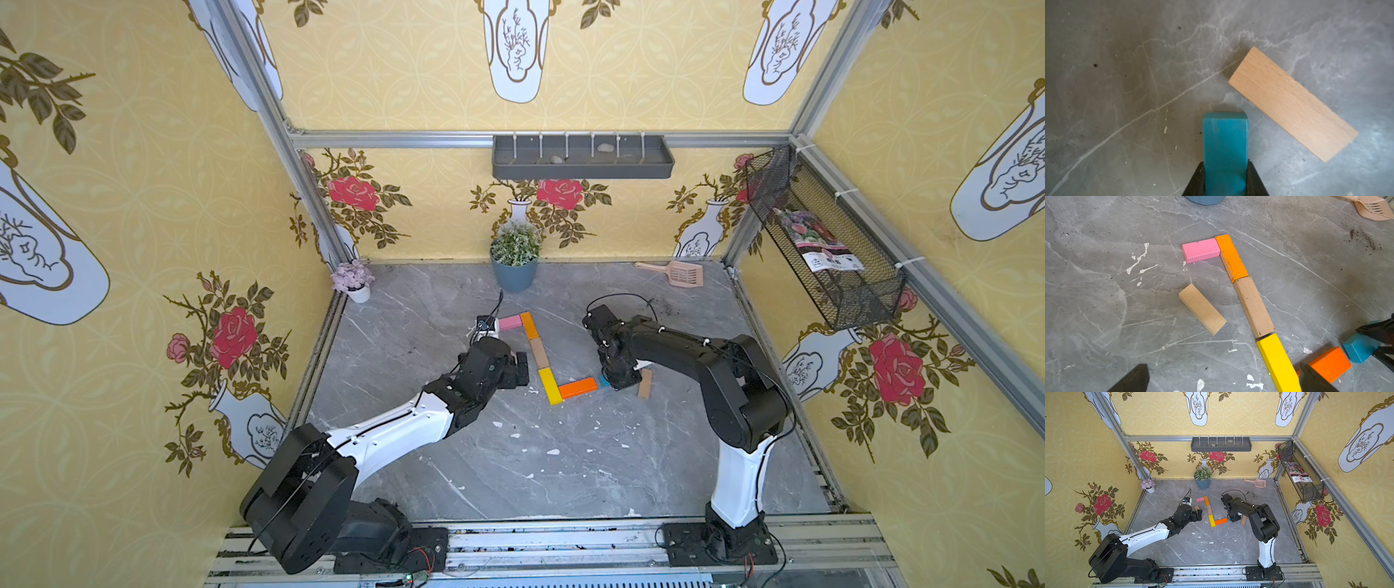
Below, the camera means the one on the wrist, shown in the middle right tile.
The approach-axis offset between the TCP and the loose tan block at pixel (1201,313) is 11.4 centimetres.
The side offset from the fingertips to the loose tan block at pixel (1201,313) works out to 2.6 centimetres to the left.
